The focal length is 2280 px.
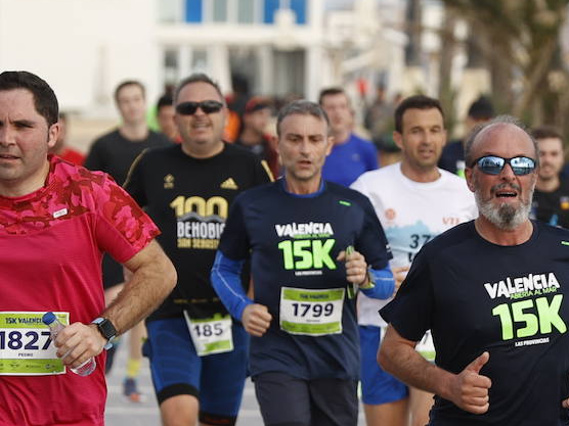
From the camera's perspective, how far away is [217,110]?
32.9ft

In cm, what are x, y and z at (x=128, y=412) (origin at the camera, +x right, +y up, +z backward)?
(-107, -137, -1570)

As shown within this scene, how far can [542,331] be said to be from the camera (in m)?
6.75

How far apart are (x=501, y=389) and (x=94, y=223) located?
4.21 ft

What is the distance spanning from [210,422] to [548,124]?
17.8 m

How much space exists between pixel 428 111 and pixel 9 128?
360 cm

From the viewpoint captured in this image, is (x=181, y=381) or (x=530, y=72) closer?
(x=181, y=381)

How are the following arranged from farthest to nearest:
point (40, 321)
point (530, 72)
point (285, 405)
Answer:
point (530, 72) > point (285, 405) > point (40, 321)

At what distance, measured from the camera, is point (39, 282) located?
21.2ft

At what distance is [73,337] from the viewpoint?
248 inches

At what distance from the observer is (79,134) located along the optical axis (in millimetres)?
74397

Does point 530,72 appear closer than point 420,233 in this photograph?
No

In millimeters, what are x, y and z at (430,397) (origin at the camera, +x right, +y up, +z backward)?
(615, -781, -9601)

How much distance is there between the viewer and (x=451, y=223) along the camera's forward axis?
9.85 meters

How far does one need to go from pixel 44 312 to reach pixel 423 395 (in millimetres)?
3401

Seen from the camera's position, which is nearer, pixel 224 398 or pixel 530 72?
pixel 224 398

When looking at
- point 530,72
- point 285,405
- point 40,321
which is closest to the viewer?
point 40,321

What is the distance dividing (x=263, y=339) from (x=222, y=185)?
3.62 feet

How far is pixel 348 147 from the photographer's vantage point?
15.9 metres

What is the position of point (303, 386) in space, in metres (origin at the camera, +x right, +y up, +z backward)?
(0.07, -0.69, -9.04)

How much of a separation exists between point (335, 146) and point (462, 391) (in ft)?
30.8

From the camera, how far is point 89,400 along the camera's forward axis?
6511 mm

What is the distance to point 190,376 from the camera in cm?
991
